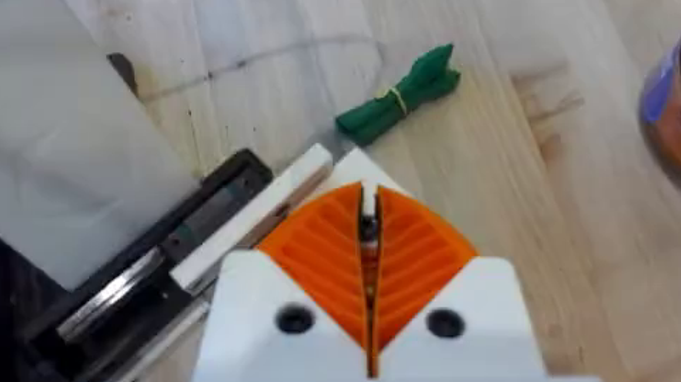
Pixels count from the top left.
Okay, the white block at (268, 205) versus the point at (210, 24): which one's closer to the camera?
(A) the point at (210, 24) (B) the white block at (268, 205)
(B)
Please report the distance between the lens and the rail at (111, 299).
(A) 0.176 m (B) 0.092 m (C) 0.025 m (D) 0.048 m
(A)
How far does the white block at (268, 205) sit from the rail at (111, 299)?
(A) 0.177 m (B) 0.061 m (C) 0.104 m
(B)
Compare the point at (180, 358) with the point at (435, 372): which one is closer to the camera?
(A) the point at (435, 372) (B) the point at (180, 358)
(A)
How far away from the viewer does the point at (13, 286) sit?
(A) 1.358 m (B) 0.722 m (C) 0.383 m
(A)
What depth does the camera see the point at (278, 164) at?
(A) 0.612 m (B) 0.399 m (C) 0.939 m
(B)
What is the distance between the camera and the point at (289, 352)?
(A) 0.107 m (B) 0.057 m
(A)
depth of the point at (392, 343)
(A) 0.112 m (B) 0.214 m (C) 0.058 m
(A)
